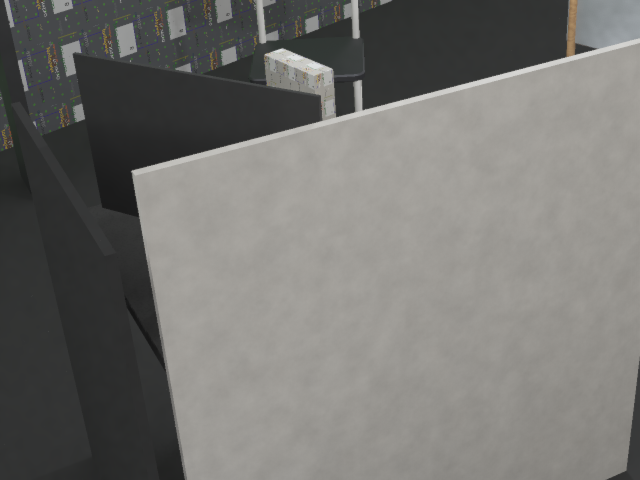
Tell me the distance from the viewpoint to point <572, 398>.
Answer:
The distance between the camera and point <572, 398> comes out to 8.1 ft.
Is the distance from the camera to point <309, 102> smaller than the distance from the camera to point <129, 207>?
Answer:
yes
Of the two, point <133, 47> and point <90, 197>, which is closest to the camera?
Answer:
In the depth comparison of point <133, 47> and point <90, 197>, the closer one is point <90, 197>.
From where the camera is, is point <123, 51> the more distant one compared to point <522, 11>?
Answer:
no
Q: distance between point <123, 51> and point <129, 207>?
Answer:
Going straight from point <123, 51> to point <129, 207> covers 9.3 ft.
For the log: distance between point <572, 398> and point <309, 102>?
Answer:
As the crow flies, point <572, 398> to point <309, 102> is 3.5 ft.
